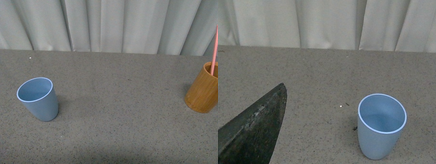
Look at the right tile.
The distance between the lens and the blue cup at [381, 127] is 0.376 metres.
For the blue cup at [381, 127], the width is 0.071 metres.
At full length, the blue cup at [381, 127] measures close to 0.115 metres.
